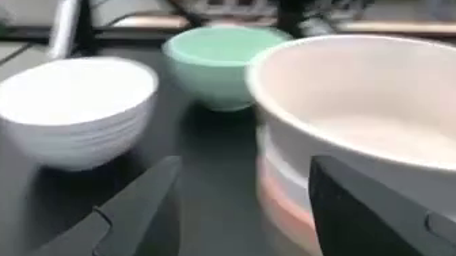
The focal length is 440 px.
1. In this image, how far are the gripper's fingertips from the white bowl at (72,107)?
roughly 39.6 cm
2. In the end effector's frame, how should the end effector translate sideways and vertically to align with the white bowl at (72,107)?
left by 15.2 cm, then down by 12.0 cm
